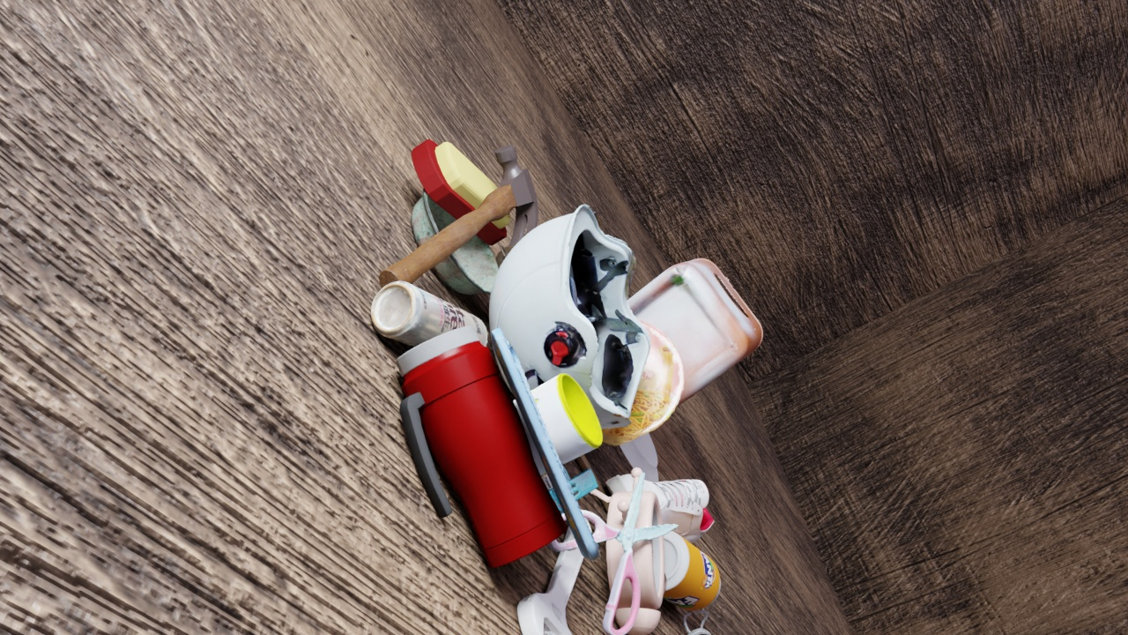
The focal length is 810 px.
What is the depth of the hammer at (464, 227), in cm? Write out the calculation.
Opposite edges: (513, 146), (381, 285)
Physical span across the view ≈ 21.4 cm
Apparent span = √((513 - 381)² + (285 - 146)²) = 192 px
Distance = focal length × physical span / apparent span = 810 × 21.4 / 192 = 90.3 cm
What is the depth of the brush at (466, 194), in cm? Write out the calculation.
Opposite edges: (413, 149), (506, 236)
Physical span across the view ≈ 15.7 cm
Apparent span = √((506 - 413)² + (236 - 149)²) = 127 px
Distance = focal length × physical span / apparent span = 810 × 15.7 / 127 = 100.1 cm
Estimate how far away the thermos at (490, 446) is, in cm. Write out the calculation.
Opposite edges: (425, 341), (516, 560)
Physical span across the view ≈ 20.7 cm
Apparent span = √((516 - 425)² + (560 - 341)²) = 237 px
Distance = focal length × physical span / apparent span = 810 × 20.7 / 237 = 70.7 cm
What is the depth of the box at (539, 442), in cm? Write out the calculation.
Opposite edges: (493, 328), (592, 558)
Physical span across the view ≈ 22.1 cm
Apparent span = √((592 - 493)² + (558 - 328)²) = 250 px
Distance = focal length × physical span / apparent span = 810 × 22.1 / 250 = 71.6 cm
